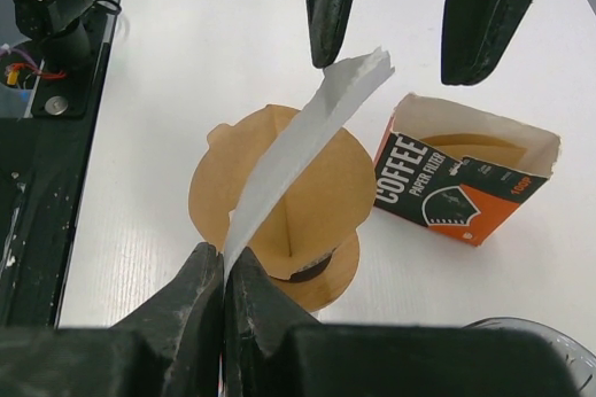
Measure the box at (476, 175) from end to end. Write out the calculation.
Physical size ≈ 13.4 cm
Edges: (381, 142), (530, 195)
Apparent size = √((530 - 381)² + (195 - 142)²) = 158 px
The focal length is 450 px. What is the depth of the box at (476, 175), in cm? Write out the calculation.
Distance from the camera = focal length × physical size / apparent size = 450 × 13.4 / 158 = 38.2 cm
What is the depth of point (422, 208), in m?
0.467
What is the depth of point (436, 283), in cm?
46.3
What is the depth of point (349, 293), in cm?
46.0
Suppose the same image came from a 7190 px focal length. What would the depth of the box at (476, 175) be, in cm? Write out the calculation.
Distance from the camera = focal length × physical size / apparent size = 7190 × 13.4 / 158 = 609.8 cm
